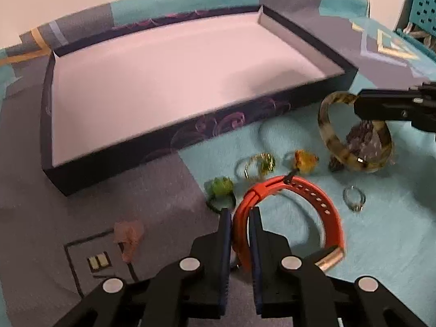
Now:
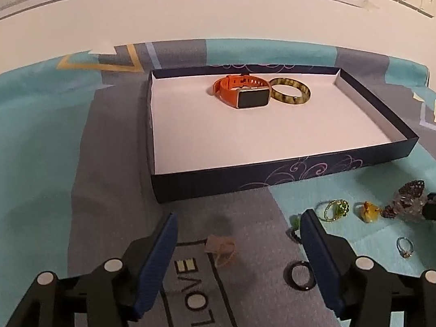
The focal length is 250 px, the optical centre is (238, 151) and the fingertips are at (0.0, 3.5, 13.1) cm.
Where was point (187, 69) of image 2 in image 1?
[90, 38]
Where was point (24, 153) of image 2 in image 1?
out of view
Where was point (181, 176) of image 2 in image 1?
[77, 162]
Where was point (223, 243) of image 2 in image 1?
[128, 230]
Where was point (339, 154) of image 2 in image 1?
[258, 100]
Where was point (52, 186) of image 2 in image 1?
out of view
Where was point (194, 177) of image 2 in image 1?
[92, 160]
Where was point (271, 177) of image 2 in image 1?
[177, 139]
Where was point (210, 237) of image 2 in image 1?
[115, 226]
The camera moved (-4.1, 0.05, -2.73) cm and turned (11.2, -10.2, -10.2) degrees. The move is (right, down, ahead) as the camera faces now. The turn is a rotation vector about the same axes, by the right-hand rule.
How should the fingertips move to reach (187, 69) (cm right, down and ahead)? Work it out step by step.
Match in image 1: (90, 38)
Lens distortion: too large to triangulate
Depth ≈ 31.2 cm
Right of the camera ≈ -6.7 cm
Down from the camera ≈ -10.9 cm
From the fingertips = (right, down, depth) - fingertips = (-6.7, -10.9, 31.2) - (0.0, 3.5, 13.1) = (-6.7, -14.4, 18.1) cm
Between the fingers? no
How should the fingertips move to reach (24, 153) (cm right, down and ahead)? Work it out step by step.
Match in image 1: out of view, so can't triangulate
Depth ≈ 20.1 cm
Right of the camera ≈ -23.8 cm
Down from the camera ≈ 0.2 cm
From the fingertips = (right, down, depth) - fingertips = (-23.8, 0.2, 20.1) - (0.0, 3.5, 13.1) = (-23.8, -3.3, 7.0) cm
Between the fingers? no
